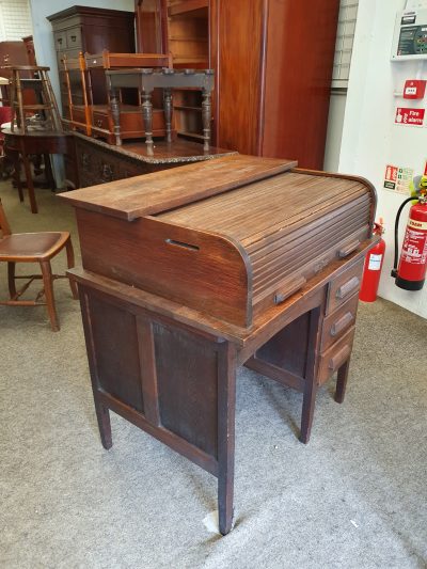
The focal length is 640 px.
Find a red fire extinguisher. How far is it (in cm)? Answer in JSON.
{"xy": [373, 267], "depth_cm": 350.9}
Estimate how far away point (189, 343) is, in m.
1.901
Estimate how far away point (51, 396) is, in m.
2.774
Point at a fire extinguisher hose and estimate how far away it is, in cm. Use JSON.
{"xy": [397, 236], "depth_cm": 341.0}
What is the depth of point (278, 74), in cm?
315.7
